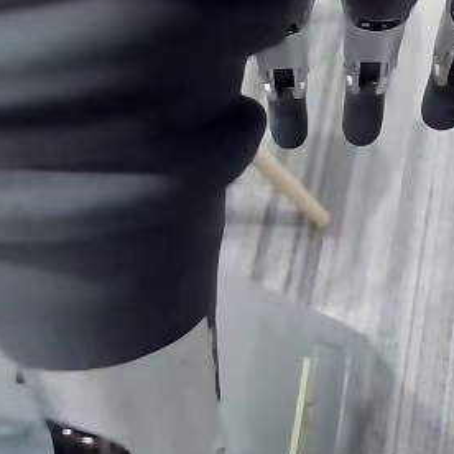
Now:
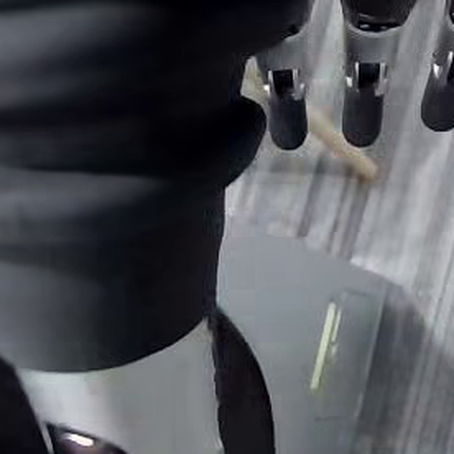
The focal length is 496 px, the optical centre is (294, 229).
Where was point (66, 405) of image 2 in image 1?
on the gripper
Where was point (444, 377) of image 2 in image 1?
[421, 429]
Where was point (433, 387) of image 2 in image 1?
[410, 442]
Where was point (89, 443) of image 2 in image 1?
on the gripper
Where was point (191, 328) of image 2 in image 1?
on the gripper
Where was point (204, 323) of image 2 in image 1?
on the gripper
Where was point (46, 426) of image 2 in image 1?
on the gripper
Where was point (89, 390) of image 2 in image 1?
on the gripper
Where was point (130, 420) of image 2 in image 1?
on the gripper
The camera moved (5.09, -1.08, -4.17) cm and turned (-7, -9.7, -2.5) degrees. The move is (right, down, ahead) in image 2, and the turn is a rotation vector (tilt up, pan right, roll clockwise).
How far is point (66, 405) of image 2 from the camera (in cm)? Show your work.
Same point in image 1: it moves with the camera, so can't triangulate
Depth ~ 6.2 cm
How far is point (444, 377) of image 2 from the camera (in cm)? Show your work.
Same point in image 1: (421, 429)
Lens distortion: small
With the camera's turn undone = (421, 429) rotated by (7, 9.7, 2.5) degrees = (500, 378)
Disparity in x = 500 - 444 = 56 px
Pixels from centre = 500 - 294 = 206 px
Depth = (focal length * move right - pixels from centre * move ahead) / disparity = (496 * 5.09 - 206 * (-4.17)) / 56 = (2524.64 - (-859.02)) / 56 = 3383.66 / 56 = 60.4 cm
